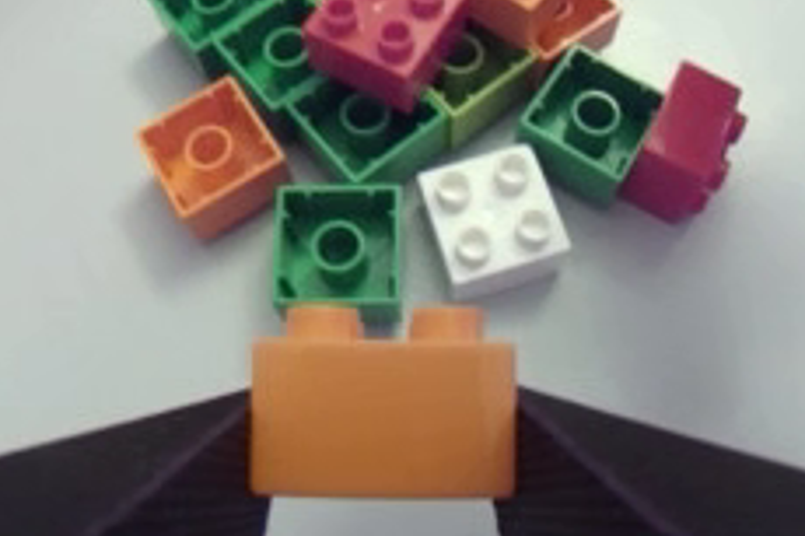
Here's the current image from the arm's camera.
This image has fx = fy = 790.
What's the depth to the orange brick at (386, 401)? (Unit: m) 0.093 m
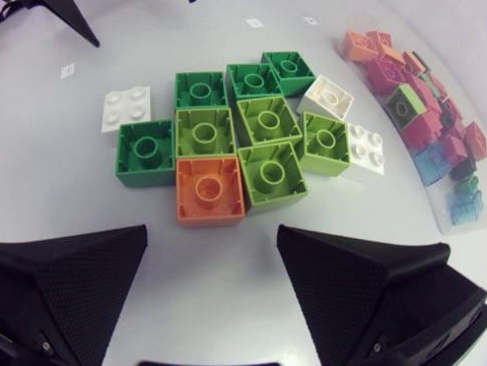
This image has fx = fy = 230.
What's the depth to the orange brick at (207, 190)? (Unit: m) 0.118 m
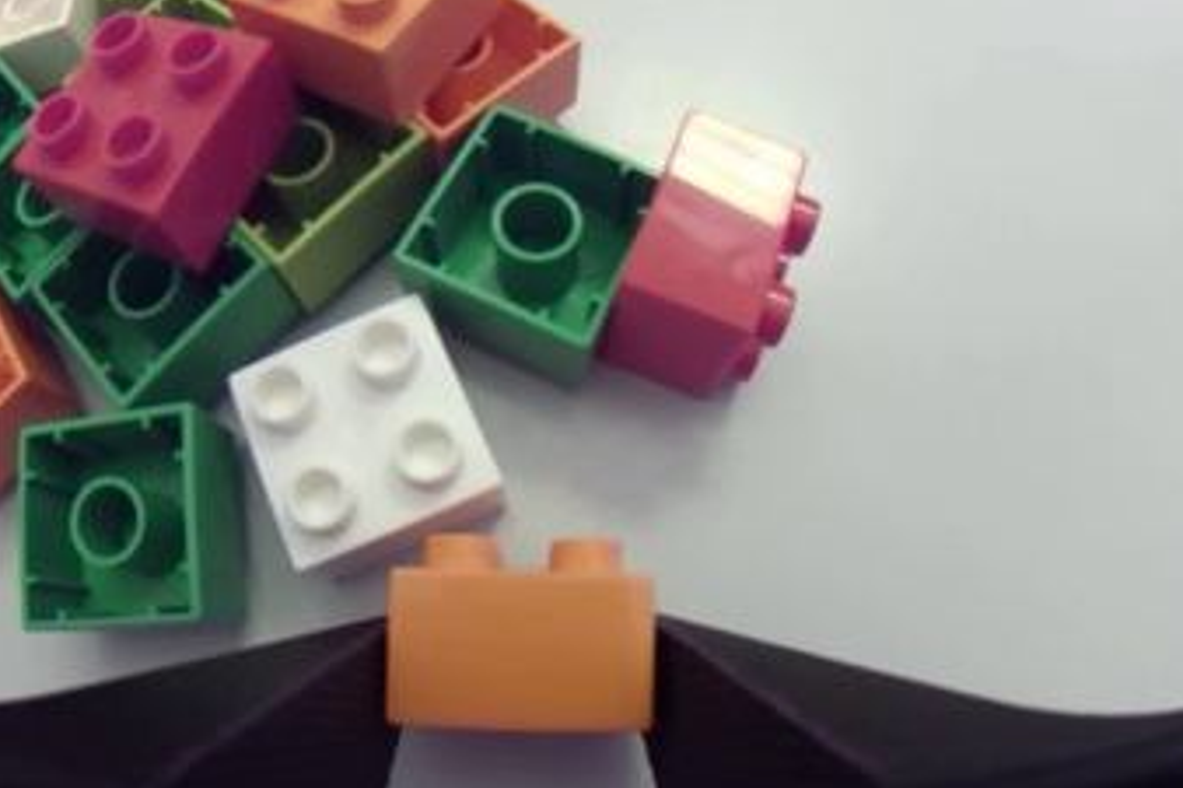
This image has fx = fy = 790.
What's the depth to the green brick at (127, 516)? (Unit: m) 0.115 m
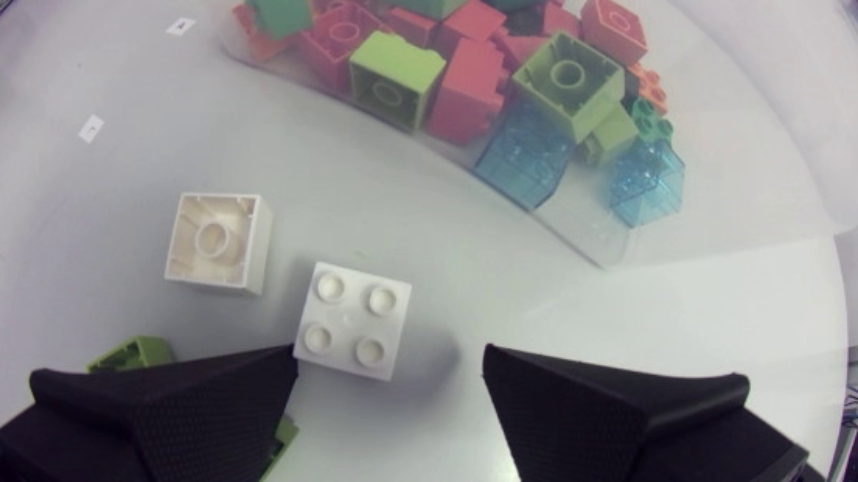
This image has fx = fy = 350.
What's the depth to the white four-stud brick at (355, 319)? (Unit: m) 0.107 m
